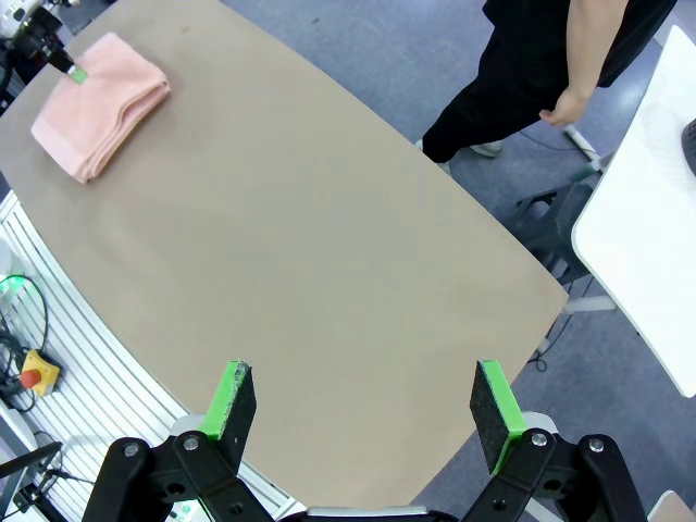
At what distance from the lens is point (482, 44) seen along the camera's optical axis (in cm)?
177.2

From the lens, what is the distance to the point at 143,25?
0.675 meters

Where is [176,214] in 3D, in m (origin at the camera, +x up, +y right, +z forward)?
(0.091, -0.296, 0.631)

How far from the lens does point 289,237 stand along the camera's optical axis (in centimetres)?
64.5

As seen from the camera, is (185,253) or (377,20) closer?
(185,253)

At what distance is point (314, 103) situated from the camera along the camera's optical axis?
2.239 ft

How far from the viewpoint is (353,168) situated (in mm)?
672

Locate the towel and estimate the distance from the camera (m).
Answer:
(100, 102), 0.586 m

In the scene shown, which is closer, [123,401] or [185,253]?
[185,253]

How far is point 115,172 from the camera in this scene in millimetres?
629

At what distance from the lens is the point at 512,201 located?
1725mm

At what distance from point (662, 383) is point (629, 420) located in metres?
0.335

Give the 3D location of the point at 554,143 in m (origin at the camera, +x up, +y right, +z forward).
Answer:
(0.652, 1.071, 1.803)

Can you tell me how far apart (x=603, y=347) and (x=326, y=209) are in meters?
1.731

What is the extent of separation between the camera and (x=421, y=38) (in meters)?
1.736

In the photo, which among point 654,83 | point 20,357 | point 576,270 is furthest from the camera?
point 576,270

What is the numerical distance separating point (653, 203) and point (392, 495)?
0.867 m

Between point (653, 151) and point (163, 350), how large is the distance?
1.183 m
